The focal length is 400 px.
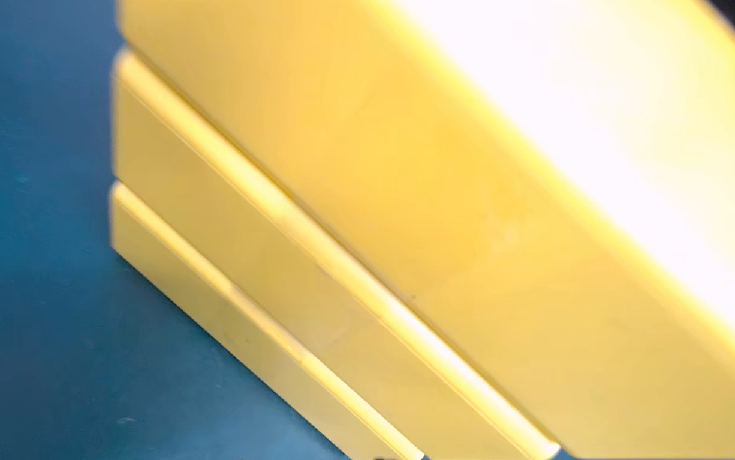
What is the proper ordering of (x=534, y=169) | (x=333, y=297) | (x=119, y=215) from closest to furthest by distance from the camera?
(x=534, y=169) < (x=333, y=297) < (x=119, y=215)

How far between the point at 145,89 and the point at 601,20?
0.440ft

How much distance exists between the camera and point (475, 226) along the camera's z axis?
3.89 inches

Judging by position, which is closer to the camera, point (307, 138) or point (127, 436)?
point (307, 138)

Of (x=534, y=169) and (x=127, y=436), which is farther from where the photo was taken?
(x=127, y=436)

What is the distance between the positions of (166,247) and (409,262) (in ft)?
0.438

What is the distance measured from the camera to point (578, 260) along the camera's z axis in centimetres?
9.3

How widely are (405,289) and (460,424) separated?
71 mm

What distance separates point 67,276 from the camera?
213mm

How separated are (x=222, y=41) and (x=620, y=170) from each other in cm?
9.3

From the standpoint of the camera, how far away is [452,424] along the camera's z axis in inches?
6.74

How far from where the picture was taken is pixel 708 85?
0.467 ft

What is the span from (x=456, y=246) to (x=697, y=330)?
0.163 feet

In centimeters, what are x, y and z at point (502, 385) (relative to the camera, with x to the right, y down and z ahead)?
(4.4, 4.9, 14.4)

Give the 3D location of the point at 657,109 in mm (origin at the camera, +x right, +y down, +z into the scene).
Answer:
(72, -28, 112)

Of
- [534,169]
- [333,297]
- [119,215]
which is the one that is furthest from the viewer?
[119,215]

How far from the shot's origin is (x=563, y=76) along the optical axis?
9.6 cm

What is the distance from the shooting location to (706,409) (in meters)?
0.107

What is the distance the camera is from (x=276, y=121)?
0.346 feet

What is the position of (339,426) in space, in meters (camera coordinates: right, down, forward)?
(-0.018, 0.107, 0.235)

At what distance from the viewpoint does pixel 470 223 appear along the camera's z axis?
3.90 inches

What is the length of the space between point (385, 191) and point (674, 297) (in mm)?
63

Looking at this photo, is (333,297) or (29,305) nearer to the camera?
(333,297)
